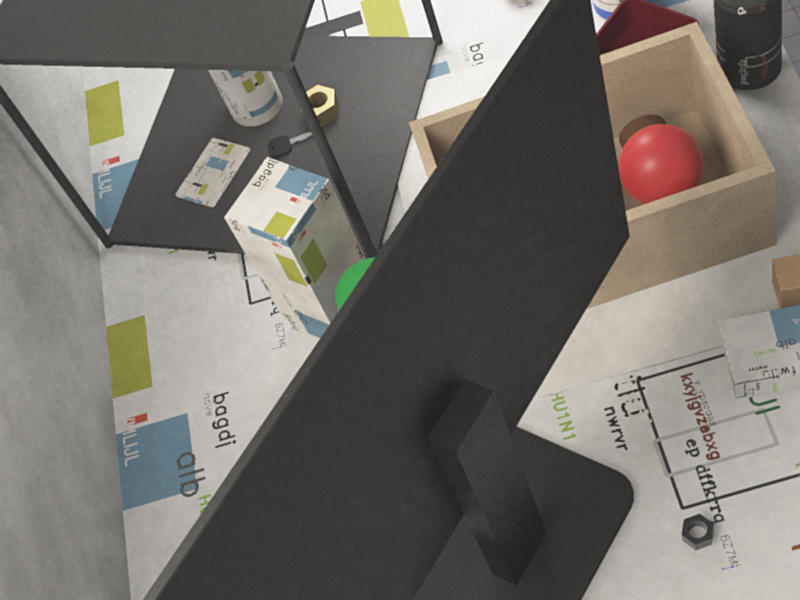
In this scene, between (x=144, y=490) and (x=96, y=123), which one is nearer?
(x=144, y=490)

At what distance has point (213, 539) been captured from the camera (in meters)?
0.794

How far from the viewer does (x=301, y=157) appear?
1531mm

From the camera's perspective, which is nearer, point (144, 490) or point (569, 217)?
point (569, 217)

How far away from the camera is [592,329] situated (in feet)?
4.378

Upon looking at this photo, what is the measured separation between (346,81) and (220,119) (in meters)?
0.153

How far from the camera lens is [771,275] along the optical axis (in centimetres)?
132.0

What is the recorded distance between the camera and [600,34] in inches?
58.24

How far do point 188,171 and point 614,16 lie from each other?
0.505 m

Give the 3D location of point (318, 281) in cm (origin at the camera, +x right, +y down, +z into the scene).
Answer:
(-7.7, -1.7, 129.6)

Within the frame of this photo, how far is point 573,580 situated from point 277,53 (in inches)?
20.73

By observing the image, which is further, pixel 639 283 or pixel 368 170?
pixel 368 170

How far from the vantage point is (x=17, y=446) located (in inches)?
44.87

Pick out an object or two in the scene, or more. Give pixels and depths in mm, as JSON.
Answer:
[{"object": "key", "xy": [285, 144], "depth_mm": 1542}]

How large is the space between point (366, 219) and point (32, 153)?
1.155 feet

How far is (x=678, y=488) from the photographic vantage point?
4.036ft

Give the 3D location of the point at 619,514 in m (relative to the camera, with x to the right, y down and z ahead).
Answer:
(0.195, 0.191, 1.219)

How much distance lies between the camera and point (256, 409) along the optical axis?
54.28 inches
